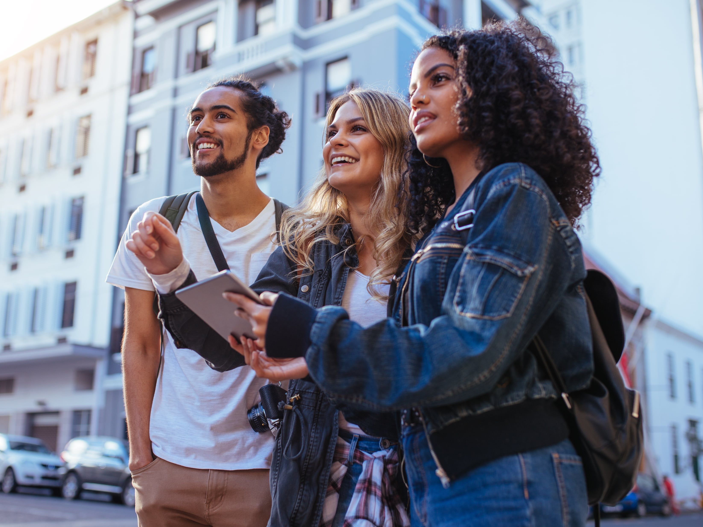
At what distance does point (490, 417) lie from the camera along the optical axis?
153 centimetres

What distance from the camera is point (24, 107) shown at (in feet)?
88.7

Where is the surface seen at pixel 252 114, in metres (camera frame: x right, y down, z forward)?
(-0.48, -0.72, 3.33)

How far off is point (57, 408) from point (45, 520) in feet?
47.6

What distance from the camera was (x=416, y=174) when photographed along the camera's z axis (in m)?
2.29

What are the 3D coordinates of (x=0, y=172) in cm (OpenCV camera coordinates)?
(-1403, -363, 2721)

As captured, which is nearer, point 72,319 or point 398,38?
point 398,38

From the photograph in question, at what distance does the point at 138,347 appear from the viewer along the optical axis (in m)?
2.88

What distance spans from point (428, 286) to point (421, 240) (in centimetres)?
53

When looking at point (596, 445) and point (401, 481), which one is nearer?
point (596, 445)

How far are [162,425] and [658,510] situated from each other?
2304 centimetres

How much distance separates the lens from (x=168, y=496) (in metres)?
2.66

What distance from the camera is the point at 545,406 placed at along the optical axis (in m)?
1.57

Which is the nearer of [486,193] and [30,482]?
[486,193]

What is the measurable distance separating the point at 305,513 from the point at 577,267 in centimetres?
118

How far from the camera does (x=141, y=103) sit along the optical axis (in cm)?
2411

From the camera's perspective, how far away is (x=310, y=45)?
789 inches

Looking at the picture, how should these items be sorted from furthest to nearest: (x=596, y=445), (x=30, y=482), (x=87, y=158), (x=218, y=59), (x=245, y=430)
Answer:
(x=87, y=158) > (x=218, y=59) > (x=30, y=482) > (x=245, y=430) > (x=596, y=445)

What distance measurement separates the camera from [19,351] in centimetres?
2368

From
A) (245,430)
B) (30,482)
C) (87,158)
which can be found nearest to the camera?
(245,430)

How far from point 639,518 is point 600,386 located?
2173cm

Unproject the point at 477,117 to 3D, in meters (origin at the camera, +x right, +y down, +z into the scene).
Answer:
(0.32, -0.38, 1.81)

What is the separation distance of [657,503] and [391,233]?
74.5 ft
